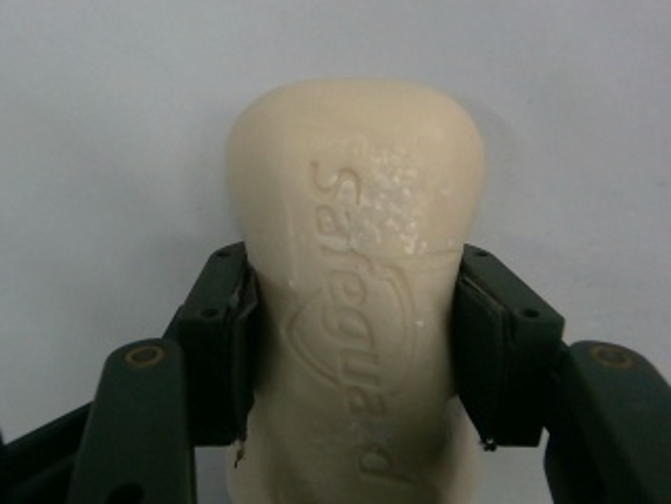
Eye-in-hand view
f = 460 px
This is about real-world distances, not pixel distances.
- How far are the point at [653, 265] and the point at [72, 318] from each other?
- Roughly 0.148m in a straight line.
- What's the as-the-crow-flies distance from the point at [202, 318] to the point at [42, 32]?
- That's roughly 0.098m.
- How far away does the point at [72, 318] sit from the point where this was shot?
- About 0.115m from the camera.
